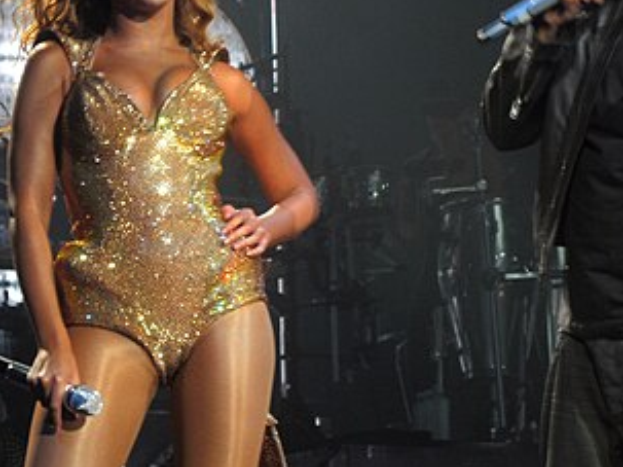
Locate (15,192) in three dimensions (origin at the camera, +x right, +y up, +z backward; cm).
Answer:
(-53, 7, -351)

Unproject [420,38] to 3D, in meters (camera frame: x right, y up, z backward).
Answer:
(0.59, 1.06, -10.51)

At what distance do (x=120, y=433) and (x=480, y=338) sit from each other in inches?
218

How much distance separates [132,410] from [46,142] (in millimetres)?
513

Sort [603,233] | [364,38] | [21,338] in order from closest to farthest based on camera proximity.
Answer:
[603,233] < [21,338] < [364,38]

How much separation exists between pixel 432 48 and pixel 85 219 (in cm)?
702

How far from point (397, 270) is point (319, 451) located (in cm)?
234

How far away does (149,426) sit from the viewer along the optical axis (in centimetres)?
928

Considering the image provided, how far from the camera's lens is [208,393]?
11.4 feet

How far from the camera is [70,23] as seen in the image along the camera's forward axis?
368cm

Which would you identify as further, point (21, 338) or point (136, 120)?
point (21, 338)

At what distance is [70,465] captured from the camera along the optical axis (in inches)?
132

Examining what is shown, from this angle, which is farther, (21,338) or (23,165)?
(21,338)

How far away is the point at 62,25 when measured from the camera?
3.67 meters

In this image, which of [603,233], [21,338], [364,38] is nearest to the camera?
[603,233]

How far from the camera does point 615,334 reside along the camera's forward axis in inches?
125

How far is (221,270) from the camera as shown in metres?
3.51

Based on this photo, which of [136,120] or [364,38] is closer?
[136,120]

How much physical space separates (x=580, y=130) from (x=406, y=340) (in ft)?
20.9

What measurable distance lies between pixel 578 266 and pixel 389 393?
669cm

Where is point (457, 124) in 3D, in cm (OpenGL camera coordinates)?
(69, 52, -917)

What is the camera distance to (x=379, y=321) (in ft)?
33.8

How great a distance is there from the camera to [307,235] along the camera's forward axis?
9439 mm
